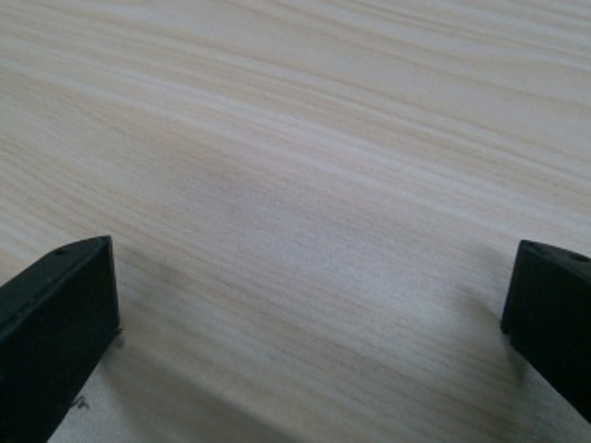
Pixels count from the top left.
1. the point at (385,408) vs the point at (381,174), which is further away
the point at (381,174)
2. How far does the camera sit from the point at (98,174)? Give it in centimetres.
11.6 cm
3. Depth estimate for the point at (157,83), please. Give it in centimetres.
13.2 cm
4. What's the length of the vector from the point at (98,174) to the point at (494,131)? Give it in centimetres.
12.3 cm
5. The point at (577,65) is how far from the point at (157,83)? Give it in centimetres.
14.5 cm
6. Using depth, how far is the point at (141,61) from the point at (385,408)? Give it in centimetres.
13.1 cm
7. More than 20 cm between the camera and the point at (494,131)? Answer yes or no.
no
